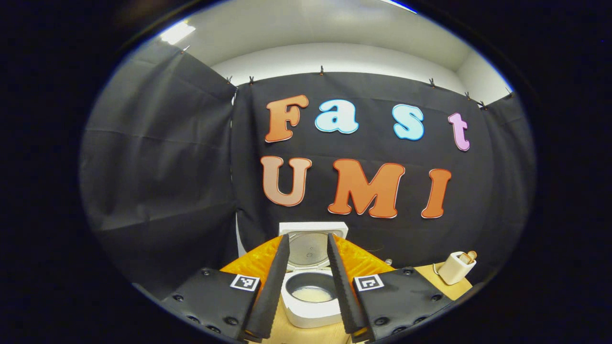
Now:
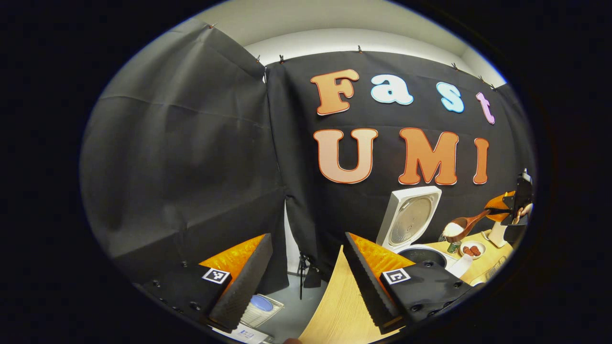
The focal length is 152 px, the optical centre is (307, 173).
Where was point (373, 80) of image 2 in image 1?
[321, 107]
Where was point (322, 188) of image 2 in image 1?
[267, 206]
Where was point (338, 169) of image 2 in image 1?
[277, 192]
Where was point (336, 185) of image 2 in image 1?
[276, 206]
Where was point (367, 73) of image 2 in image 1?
[318, 99]
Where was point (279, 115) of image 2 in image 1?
[237, 138]
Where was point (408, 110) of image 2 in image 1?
[349, 139]
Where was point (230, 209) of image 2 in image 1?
[182, 214]
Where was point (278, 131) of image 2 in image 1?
[235, 152]
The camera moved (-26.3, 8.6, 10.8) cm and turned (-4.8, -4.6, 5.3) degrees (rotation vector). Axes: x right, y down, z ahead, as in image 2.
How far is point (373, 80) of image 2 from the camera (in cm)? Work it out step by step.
Match in image 1: (321, 107)
Lens distortion: too large to triangulate
Depth ≈ 63.9 cm
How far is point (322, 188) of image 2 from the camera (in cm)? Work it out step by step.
Match in image 1: (267, 206)
Lens distortion: too large to triangulate
Depth ≈ 86.8 cm
